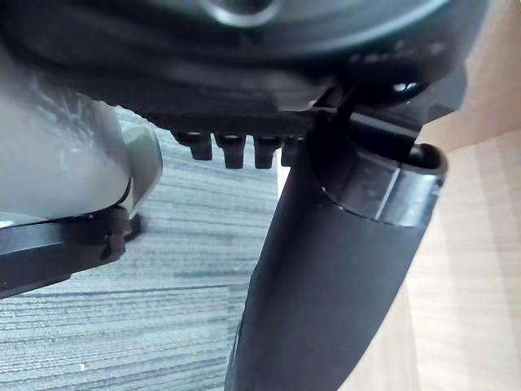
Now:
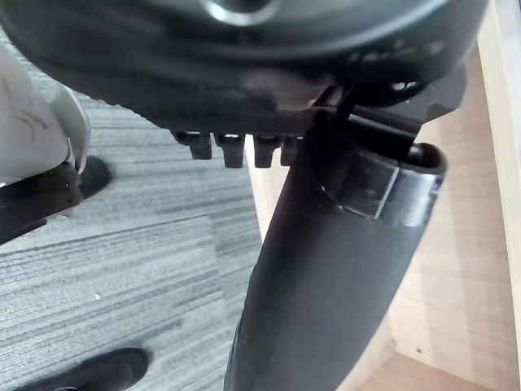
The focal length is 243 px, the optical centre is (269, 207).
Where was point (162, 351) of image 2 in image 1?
out of view
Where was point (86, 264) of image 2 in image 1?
[84, 324]
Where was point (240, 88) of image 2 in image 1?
on the gripper
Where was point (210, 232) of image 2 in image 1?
[226, 307]
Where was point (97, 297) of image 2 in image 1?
[82, 368]
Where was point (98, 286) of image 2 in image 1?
[88, 353]
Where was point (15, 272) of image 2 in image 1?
[6, 319]
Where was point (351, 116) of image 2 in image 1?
on the gripper
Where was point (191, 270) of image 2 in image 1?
[196, 351]
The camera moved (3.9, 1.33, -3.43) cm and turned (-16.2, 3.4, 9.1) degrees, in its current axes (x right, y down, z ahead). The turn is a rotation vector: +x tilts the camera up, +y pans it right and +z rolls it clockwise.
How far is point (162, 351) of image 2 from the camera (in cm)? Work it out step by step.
In image 1: out of view, so can't triangulate
Depth ≈ 47.1 cm
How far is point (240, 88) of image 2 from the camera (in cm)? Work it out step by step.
In image 1: it moves with the camera, so can't triangulate
Depth ≈ 4.7 cm
